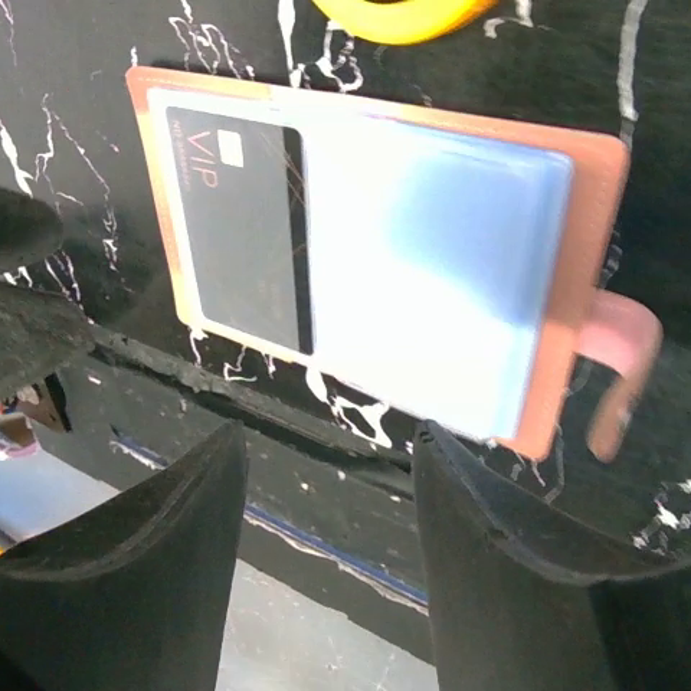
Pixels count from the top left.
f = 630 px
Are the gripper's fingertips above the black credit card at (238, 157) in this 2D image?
no
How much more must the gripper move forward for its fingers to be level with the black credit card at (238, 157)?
9.6 cm
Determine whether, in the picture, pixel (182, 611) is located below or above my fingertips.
below
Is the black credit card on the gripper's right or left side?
left
